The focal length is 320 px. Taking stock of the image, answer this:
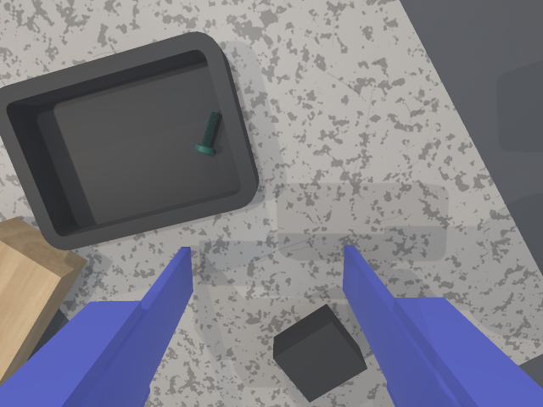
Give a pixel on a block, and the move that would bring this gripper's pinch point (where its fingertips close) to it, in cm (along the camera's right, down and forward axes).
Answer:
[318, 354], offset (2.4, 4.0, -0.2)

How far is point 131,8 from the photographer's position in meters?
0.134

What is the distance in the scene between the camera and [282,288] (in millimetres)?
160

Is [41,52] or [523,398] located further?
[41,52]

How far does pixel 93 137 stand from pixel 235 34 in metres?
0.078

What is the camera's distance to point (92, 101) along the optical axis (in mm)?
140

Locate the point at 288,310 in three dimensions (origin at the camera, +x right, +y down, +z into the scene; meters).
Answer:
(0.009, 0.055, 0.162)

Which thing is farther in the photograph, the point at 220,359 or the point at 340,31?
the point at 220,359

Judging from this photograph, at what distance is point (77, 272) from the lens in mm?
157

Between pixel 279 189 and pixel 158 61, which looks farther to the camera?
pixel 279 189

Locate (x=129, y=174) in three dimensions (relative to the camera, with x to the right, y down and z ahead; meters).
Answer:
(-0.065, -0.013, 0.146)

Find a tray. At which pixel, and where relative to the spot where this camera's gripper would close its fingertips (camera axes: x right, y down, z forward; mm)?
[129, 142], offset (-62, -58, -8)

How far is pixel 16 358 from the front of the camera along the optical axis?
0.504ft

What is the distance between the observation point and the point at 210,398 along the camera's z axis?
0.175m

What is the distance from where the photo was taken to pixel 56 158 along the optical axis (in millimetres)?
146

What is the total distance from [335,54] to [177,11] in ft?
0.226

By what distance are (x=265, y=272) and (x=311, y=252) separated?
2.5cm

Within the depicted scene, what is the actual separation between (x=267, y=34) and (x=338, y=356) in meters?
0.148

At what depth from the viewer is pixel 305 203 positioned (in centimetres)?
15.0

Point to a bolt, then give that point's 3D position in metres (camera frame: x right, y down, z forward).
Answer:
(208, 135), at (-0.027, -0.029, 0.136)
